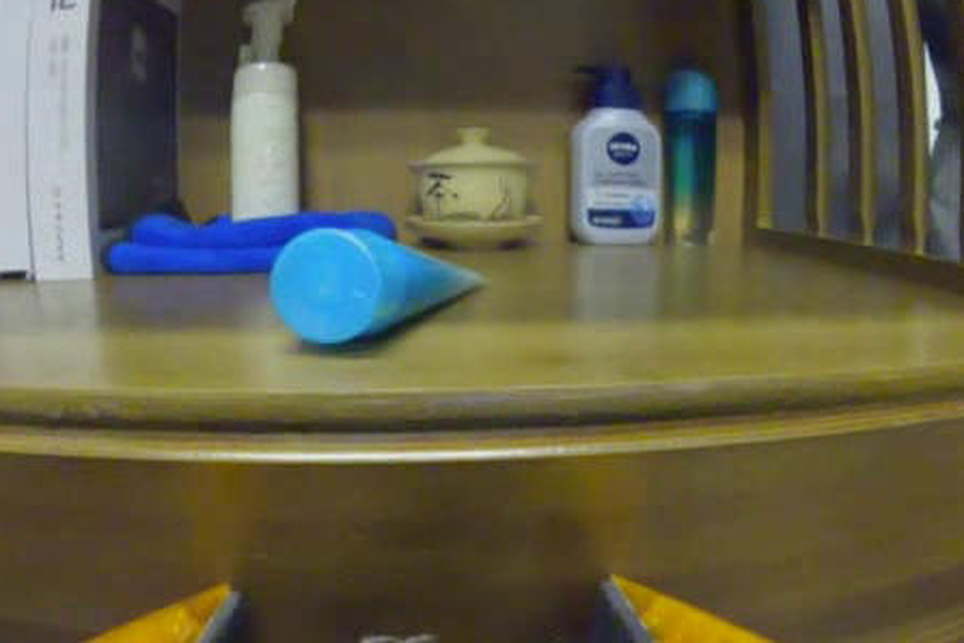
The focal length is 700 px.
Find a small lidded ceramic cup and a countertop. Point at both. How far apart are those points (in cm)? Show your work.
Small lidded ceramic cup: at (469, 182), depth ≈ 39.2 cm
Countertop: at (751, 348), depth ≈ 16.7 cm
Gap across the image ≈ 11.7 cm
Depth gap = 39.2 - 16.7 = 22.5 cm
Total distance = √(gap across the image² + depth gap²) = √(11.7² + 22.5²) = 25.4 cm
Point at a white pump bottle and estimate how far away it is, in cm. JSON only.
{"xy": [264, 121], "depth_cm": 41.0}
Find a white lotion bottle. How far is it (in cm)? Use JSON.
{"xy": [615, 165], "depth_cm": 42.7}
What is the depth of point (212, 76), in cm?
44.4
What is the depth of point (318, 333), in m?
0.172
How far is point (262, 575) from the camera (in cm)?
13.3
